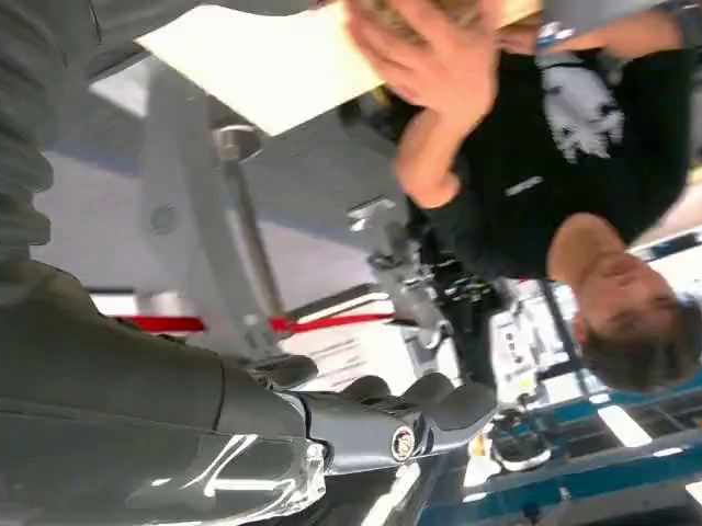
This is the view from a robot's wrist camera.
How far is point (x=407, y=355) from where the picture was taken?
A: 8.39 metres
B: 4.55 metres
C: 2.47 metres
A
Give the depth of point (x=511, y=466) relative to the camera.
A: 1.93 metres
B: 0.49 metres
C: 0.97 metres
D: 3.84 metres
A
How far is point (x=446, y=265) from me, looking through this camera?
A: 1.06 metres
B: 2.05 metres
B
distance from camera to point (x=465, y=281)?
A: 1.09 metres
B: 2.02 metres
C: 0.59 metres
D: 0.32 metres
B
